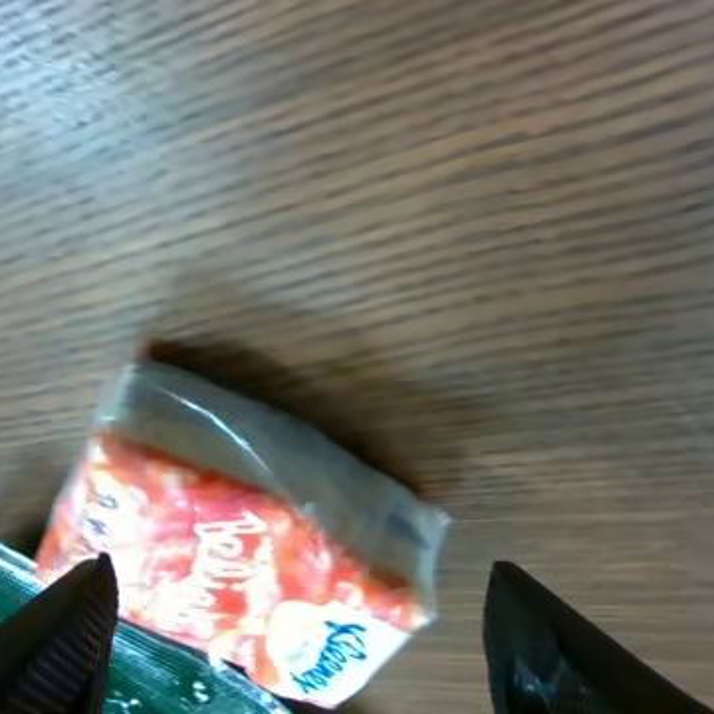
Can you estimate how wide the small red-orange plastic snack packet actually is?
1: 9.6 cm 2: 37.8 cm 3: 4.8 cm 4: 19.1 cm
3
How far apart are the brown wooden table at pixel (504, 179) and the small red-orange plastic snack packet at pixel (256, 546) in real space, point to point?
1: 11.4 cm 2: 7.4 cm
2
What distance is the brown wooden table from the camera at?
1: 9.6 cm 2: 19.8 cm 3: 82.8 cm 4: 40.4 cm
1
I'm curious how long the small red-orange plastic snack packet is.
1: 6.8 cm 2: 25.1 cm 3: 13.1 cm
1
